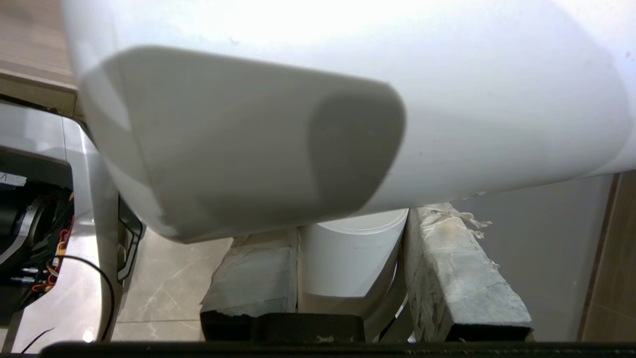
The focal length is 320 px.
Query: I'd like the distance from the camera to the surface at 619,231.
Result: Approximately 92.9 cm
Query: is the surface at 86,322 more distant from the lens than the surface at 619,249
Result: Nope
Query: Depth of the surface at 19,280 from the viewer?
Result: Approximately 75.2 cm
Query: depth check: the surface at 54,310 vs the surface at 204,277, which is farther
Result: The surface at 204,277
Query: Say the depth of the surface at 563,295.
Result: Approximately 96.0 cm
